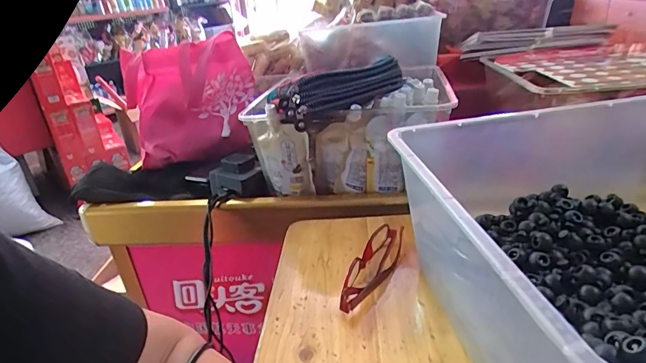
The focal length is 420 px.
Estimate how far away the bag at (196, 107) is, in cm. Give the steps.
Endpoints: (127, 107), (255, 84)
Real size ≈ 24.8 cm
Apparent size = √((255 − 127)² + (107 − 84)²) = 130 px
Depth = focal length × real size ÷ apparent size = 420 × 24.8 ÷ 130 = 80.1 cm
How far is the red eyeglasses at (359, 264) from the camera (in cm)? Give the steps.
Endpoints: (402, 226), (341, 311)
Real size ≈ 10.8 cm
Apparent size = √((402 − 341)² + (311 − 226)²) = 105 px
Depth = focal length × real size ÷ apparent size = 420 × 10.8 ÷ 105 = 43.2 cm
